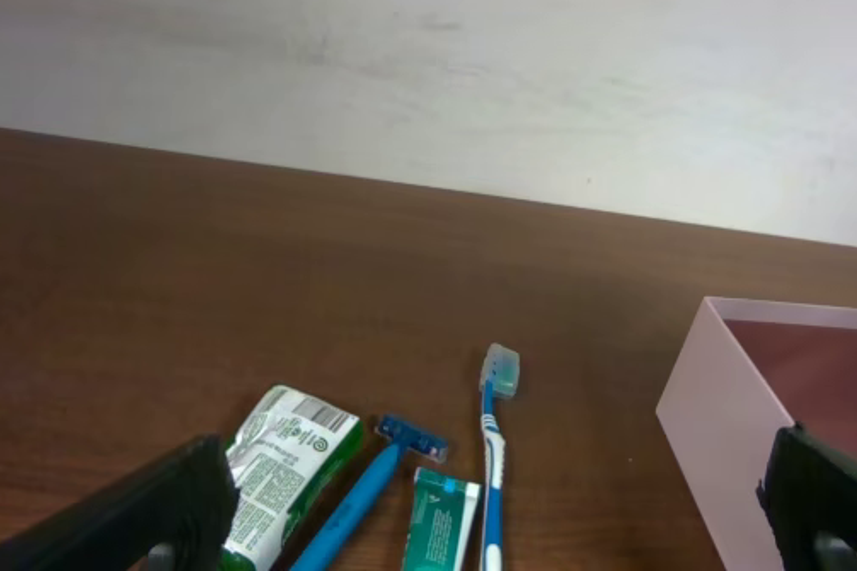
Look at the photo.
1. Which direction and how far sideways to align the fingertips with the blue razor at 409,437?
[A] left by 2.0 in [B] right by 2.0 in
[A] left by 2.0 in
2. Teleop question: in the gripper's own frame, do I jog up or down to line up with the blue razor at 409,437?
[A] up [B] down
[B] down
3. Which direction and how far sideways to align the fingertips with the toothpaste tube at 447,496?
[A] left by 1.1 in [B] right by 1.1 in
[A] left by 1.1 in
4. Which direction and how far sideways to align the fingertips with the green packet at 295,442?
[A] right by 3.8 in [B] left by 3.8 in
[B] left by 3.8 in
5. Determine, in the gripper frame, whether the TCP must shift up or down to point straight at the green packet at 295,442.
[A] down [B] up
[A] down
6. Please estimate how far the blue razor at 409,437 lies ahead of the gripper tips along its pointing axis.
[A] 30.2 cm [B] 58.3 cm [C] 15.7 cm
[C] 15.7 cm
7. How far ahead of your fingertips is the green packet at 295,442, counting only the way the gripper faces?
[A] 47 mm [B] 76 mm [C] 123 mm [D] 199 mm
[C] 123 mm
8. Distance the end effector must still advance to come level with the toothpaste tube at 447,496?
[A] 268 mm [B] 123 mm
[B] 123 mm
